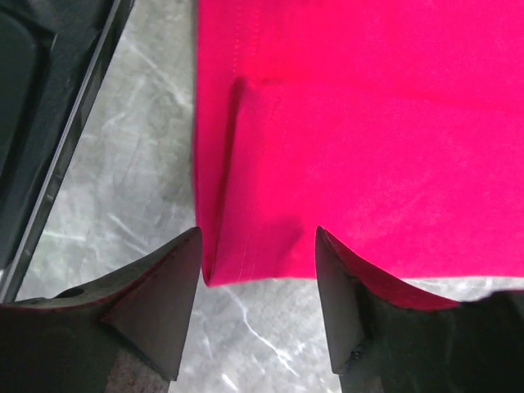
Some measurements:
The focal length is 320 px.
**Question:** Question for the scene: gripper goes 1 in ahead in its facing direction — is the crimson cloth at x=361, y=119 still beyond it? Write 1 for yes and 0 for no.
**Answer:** 1

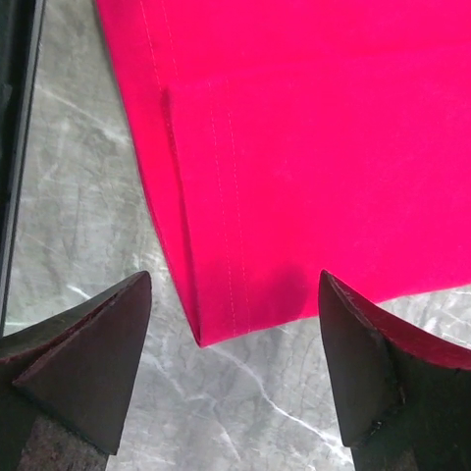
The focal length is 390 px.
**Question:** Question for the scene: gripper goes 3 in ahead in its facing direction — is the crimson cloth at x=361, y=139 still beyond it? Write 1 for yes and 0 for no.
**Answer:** 0

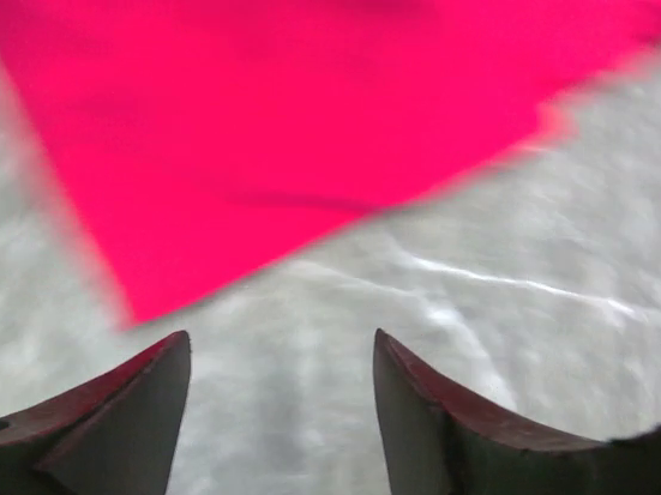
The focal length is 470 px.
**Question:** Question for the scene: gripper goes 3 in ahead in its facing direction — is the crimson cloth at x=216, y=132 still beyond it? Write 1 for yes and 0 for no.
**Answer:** 1

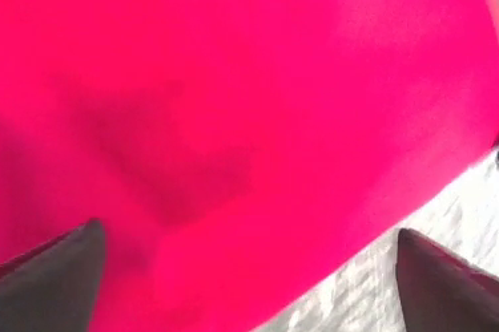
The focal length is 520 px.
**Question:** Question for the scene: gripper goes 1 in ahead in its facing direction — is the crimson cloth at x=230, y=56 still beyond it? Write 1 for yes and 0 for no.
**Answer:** 1

